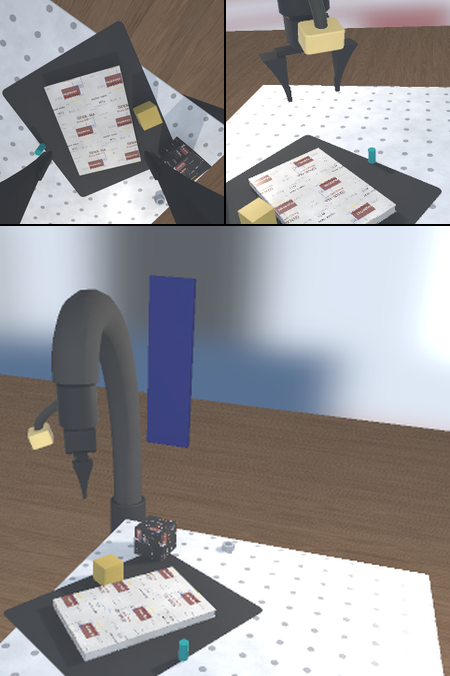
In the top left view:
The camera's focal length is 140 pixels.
> How much do the fingers need to go left or right to get in line with the box seen at <184, 159>, in m? Tell me briefly.
0.184 m right.
> How much do the fingers need to go left or right to get in line with the cube seen at <147, 115>, in m? Tell me briefly.
0.103 m right.
> How much do the fingers need to go left or right to get in line with the nut seen at <159, 200>, in m? Tell me briefly.
0.176 m right.
> How much do the fingers need to go left or right to get in line with the cap seen at <40, 149>, in m? Tell me briefly.
0.140 m left.
